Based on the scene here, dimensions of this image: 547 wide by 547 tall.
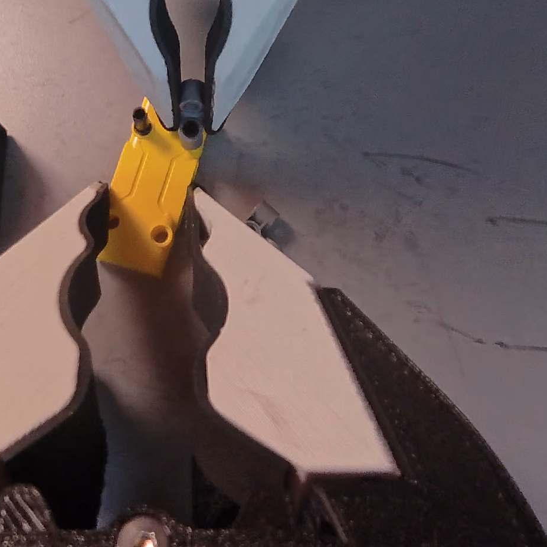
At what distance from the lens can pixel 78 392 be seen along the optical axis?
6.9 centimetres

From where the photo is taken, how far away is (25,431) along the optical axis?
0.204ft

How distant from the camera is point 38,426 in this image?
0.063m

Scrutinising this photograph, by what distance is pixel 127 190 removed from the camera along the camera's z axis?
0.142 metres

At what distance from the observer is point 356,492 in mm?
68
